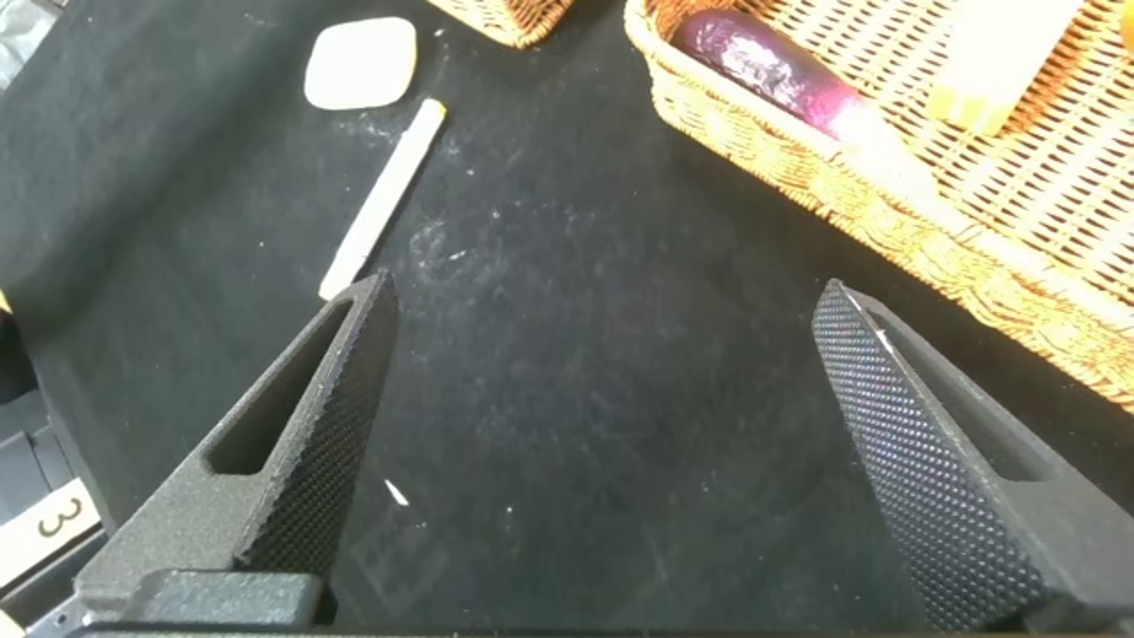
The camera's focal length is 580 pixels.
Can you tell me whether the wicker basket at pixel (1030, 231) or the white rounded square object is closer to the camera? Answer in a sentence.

Comparing how far the wicker basket at pixel (1030, 231) and the white rounded square object are from the camera, the nearer is the wicker basket.

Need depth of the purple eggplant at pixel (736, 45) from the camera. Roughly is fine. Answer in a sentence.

The estimated depth of the purple eggplant at pixel (736, 45) from the camera is 11 inches.

